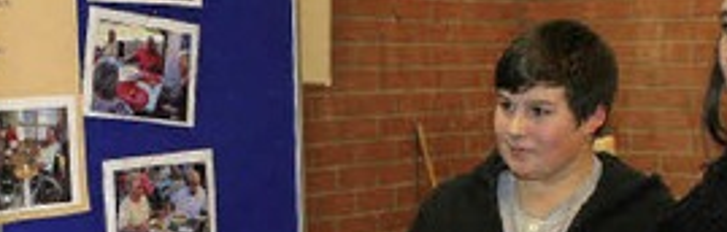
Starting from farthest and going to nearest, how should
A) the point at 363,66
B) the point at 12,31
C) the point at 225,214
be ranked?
1. the point at 363,66
2. the point at 225,214
3. the point at 12,31

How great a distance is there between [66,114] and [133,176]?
0.20 metres

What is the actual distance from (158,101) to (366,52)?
2.31 meters

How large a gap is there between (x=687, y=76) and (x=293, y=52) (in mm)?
2843

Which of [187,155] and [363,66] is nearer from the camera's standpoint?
[187,155]

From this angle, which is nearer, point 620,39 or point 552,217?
point 552,217

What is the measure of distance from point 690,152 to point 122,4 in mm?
3246

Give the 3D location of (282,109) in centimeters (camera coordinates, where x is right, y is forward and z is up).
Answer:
(-14, 257, 1)

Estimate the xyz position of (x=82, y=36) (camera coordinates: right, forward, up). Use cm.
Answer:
(-42, 222, 12)

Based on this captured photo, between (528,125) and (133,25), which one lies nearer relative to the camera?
(133,25)

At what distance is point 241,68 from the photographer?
2.49 m

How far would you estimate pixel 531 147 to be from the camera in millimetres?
2880

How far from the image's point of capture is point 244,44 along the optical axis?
2.50 m

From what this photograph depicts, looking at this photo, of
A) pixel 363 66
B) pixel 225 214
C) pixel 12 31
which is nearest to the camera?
pixel 12 31

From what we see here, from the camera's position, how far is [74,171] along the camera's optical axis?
220 cm

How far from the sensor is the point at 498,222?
285 centimetres

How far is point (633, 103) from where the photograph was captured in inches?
207

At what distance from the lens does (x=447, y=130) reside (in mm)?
5073

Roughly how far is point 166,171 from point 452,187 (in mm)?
781

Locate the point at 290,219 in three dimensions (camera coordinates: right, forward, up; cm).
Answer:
(-13, 261, -18)

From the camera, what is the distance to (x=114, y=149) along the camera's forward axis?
2303 millimetres

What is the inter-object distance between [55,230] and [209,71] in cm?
40

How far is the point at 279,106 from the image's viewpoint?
8.40ft
